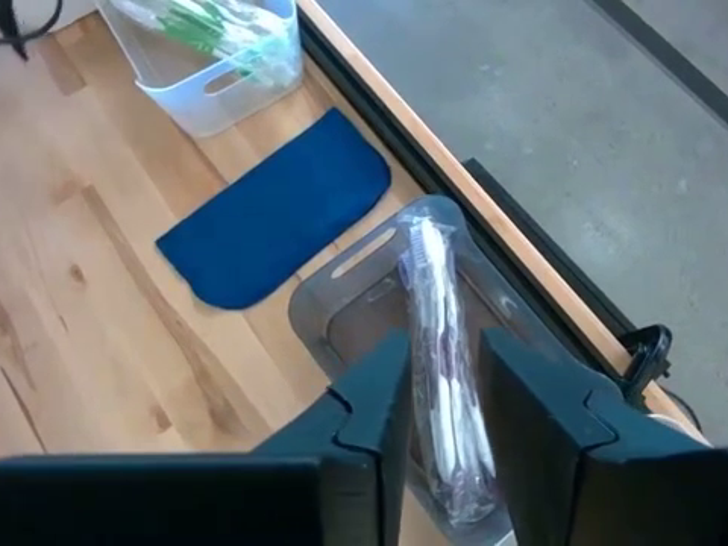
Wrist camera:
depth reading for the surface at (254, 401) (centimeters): 39.1
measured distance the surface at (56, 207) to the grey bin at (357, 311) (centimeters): 28.2
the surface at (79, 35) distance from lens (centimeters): 50.5
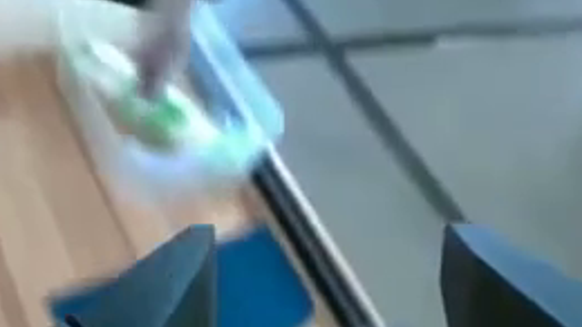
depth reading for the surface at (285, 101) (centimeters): 206.8
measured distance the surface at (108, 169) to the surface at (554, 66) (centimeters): 246.4
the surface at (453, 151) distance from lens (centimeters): 220.1
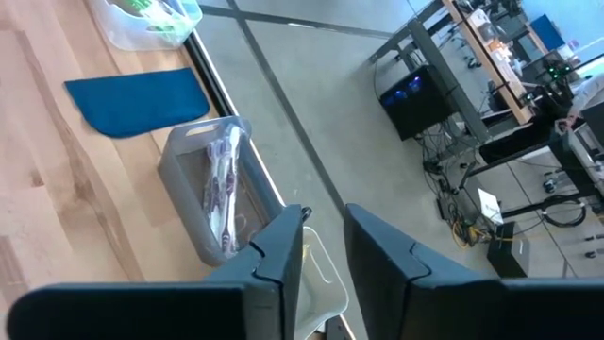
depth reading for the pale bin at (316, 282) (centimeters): 49.1
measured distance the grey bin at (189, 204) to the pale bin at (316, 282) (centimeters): 23.4
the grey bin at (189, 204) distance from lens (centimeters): 41.9
